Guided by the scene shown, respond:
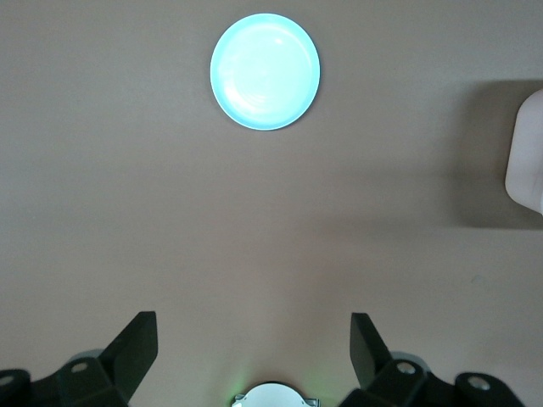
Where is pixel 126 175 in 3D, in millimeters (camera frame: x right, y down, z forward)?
(-282, -61, 627)

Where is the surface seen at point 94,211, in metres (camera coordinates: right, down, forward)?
(-0.356, 0.009, 0.649)

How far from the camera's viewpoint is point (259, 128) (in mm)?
573

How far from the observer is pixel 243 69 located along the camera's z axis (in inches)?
22.13

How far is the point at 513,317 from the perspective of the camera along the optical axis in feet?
2.114

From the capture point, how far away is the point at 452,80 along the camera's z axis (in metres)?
0.551

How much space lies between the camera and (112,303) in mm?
695

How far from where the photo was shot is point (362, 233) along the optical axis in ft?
2.047

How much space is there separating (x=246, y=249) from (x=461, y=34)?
1.731ft

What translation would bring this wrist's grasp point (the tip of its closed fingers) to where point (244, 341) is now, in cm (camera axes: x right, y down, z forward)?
(-5.2, 22.2, 53.1)

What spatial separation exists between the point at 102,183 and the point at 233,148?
10.56 inches

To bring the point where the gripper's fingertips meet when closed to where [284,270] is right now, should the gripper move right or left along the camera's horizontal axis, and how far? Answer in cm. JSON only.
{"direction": "right", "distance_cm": 3.1}

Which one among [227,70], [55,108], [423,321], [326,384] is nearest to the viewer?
[227,70]

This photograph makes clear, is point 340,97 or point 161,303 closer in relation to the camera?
point 340,97

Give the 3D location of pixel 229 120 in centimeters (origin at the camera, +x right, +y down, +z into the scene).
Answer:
(-8.0, -15.5, 59.1)

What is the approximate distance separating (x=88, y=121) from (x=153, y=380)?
56.9 centimetres

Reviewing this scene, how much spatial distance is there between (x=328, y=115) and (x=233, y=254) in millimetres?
318

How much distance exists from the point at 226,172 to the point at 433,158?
373 mm

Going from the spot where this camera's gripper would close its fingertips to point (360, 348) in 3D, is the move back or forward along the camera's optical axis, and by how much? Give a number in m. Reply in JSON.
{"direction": "back", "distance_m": 0.030}

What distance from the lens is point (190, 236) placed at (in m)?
0.648

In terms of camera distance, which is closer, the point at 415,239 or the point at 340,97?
the point at 340,97

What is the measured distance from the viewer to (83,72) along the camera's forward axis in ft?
1.927

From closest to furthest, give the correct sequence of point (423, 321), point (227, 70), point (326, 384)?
point (227, 70)
point (423, 321)
point (326, 384)

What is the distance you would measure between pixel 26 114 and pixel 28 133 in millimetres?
34

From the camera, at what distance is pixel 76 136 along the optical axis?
2.020ft

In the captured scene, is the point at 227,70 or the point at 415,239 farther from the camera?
the point at 415,239

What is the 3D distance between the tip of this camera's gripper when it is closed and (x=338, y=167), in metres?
0.472
